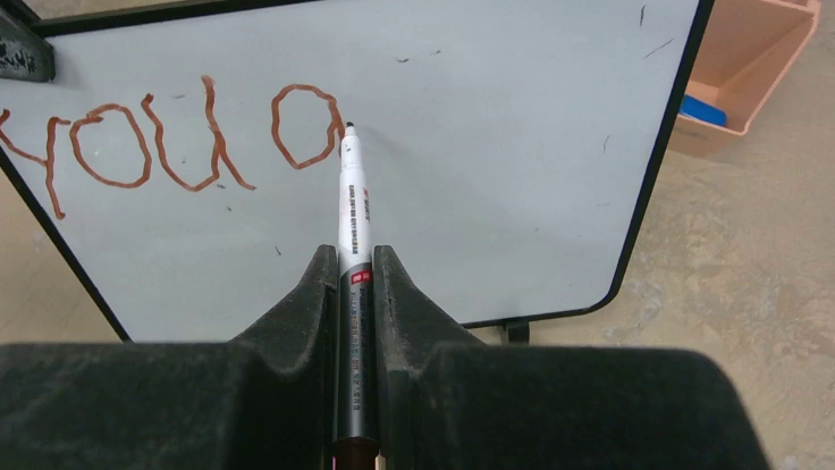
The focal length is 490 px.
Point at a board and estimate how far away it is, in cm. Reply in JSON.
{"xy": [503, 67], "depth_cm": 19.9}
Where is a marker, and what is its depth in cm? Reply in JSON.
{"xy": [359, 277], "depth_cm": 11.5}
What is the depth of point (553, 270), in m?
0.276
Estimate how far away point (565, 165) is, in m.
0.230
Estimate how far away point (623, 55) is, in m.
0.198
